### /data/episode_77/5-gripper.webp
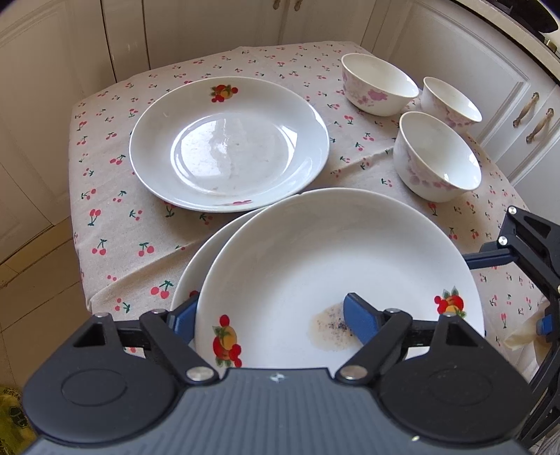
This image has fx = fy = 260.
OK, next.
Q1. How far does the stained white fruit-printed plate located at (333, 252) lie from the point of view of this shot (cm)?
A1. About 17.1 centimetres

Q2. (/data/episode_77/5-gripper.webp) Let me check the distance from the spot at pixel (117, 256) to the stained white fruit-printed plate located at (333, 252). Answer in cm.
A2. About 16.7 centimetres

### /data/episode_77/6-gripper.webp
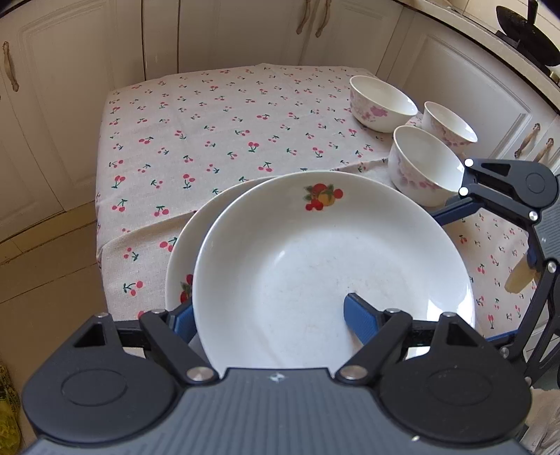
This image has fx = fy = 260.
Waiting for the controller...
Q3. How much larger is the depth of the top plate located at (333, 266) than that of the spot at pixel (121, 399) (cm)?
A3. About 13.0 centimetres

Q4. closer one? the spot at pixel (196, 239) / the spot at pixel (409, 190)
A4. The spot at pixel (196, 239)

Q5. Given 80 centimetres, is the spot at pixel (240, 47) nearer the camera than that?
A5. Yes

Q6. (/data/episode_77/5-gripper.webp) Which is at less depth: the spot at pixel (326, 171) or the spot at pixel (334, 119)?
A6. The spot at pixel (326, 171)

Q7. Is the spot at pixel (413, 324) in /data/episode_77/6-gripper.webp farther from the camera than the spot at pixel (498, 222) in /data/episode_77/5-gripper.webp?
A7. No

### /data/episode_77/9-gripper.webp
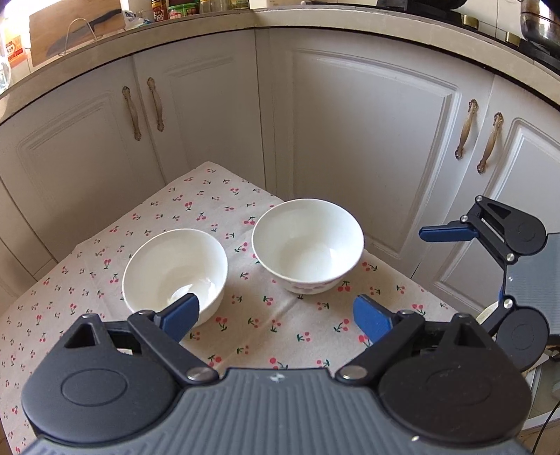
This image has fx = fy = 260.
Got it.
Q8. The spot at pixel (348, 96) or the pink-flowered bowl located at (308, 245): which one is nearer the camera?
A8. The pink-flowered bowl located at (308, 245)

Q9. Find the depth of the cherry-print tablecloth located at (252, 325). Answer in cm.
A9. About 25.1 centimetres

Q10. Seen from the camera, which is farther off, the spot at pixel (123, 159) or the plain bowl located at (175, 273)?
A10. The spot at pixel (123, 159)

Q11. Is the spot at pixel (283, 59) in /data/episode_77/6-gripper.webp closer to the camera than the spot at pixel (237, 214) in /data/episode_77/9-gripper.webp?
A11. No

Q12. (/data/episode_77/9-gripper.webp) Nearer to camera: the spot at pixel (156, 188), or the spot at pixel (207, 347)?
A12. The spot at pixel (207, 347)

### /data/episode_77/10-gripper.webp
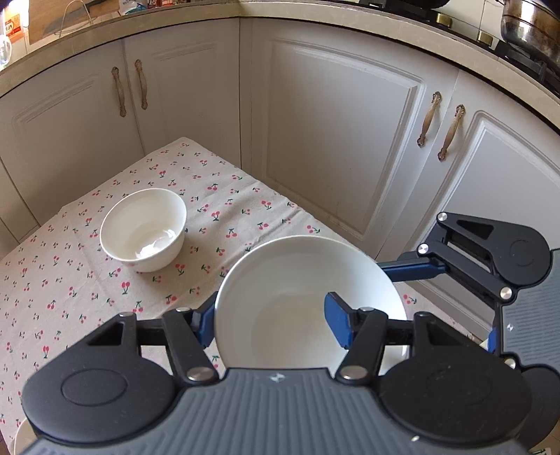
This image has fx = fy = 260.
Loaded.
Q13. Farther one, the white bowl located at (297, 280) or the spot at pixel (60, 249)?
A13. The spot at pixel (60, 249)

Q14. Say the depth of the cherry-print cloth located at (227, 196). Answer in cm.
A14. About 37.6 centimetres

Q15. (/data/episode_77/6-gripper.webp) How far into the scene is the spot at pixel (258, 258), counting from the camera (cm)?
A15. About 16.5 centimetres

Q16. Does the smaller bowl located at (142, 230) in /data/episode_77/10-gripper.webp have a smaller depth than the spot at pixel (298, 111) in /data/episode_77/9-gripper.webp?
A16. Yes

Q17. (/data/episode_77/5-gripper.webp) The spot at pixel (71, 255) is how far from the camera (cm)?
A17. About 69.5 centimetres

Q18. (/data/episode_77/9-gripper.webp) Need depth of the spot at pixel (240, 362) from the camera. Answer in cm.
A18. About 22.6 centimetres

